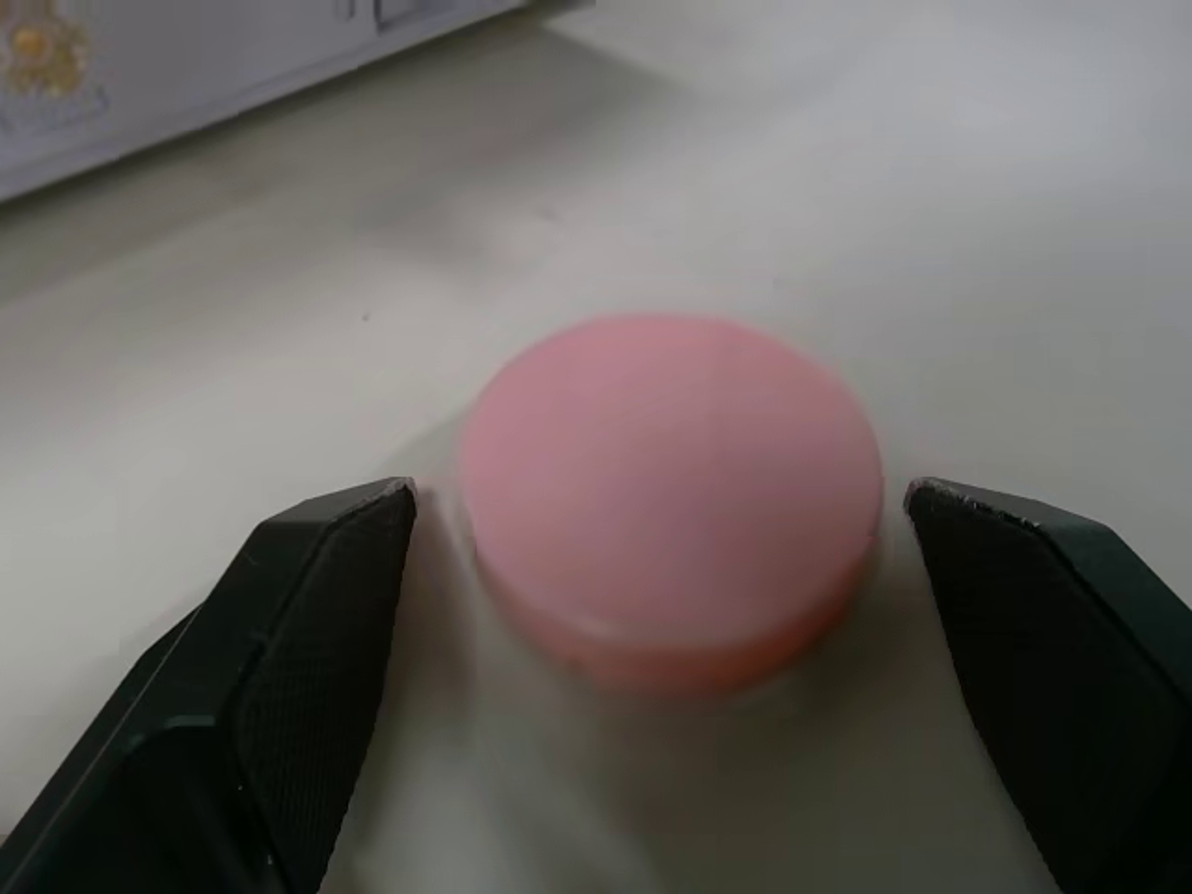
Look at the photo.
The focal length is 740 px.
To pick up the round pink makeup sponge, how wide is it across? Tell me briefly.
That'd be about 4.9 cm.

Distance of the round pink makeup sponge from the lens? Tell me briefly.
Close to 8.4 cm.

